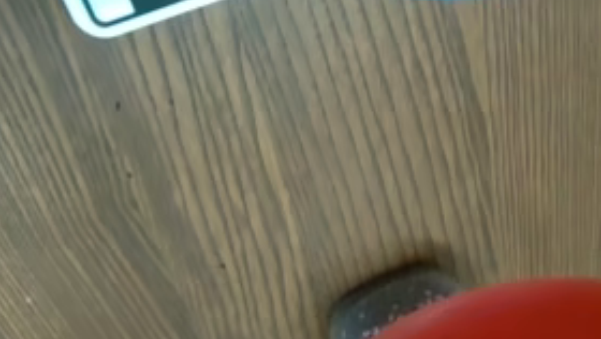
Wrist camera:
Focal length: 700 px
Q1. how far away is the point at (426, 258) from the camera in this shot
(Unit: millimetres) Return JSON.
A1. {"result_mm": 425}

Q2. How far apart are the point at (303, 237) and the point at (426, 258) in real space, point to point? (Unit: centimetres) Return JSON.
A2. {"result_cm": 8.7}

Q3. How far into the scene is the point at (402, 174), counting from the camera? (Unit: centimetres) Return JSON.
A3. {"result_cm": 38.7}

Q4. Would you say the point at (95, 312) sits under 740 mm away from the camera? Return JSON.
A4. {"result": true}

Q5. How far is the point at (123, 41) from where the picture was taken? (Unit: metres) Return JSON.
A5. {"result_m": 0.304}

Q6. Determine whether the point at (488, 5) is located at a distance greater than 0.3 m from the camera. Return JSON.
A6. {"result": true}

